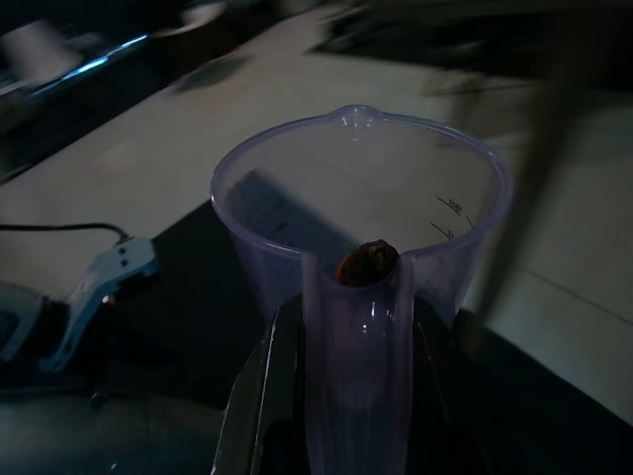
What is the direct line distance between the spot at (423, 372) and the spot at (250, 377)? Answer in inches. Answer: About 1.3 inches.
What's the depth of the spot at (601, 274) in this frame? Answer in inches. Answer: About 33.9 inches.
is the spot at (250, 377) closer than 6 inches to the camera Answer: Yep.
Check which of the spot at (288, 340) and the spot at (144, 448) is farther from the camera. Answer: The spot at (144, 448).
